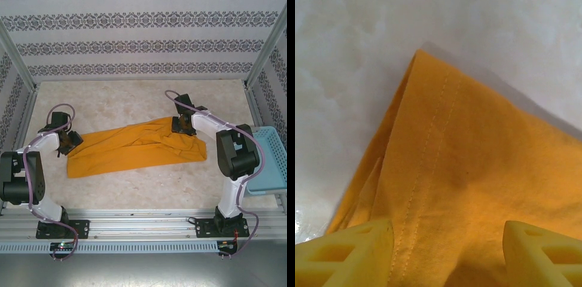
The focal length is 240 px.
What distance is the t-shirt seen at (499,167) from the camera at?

11.6 cm

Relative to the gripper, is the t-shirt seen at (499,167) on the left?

no

